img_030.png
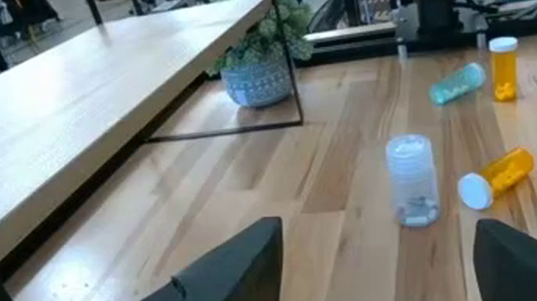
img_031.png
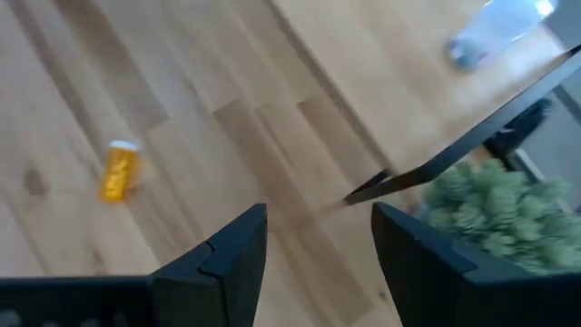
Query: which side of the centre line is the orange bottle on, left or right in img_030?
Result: Right.
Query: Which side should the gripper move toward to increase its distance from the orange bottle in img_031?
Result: Right.
